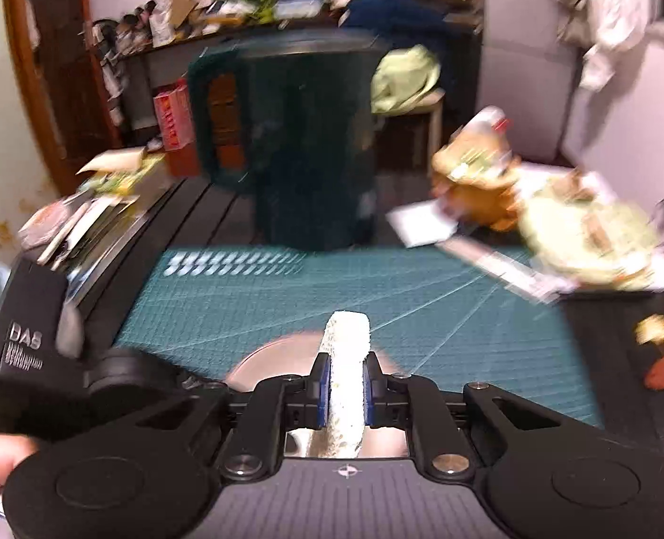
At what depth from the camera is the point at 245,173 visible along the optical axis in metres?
0.378

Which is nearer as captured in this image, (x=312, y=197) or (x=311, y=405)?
(x=311, y=405)

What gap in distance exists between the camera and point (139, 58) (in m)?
1.735

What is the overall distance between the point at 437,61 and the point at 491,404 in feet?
4.377

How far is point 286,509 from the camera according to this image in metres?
0.044

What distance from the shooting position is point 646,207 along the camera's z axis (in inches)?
38.85

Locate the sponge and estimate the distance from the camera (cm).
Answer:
[346,375], 11.8 cm

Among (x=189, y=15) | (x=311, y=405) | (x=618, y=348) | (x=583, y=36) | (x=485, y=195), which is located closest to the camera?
(x=311, y=405)

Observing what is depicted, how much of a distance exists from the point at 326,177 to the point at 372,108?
0.088 meters

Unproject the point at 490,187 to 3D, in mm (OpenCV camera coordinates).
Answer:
(173, -91, 353)

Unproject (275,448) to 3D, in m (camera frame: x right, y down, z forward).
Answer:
(-0.011, 0.034, 0.061)

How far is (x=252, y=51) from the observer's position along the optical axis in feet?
0.855

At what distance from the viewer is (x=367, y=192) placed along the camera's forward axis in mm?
380

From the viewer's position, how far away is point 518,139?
1591mm

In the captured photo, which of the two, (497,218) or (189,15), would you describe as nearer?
(497,218)

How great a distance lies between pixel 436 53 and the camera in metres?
1.076

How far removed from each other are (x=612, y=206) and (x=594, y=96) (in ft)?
4.722

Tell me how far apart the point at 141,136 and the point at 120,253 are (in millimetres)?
2118
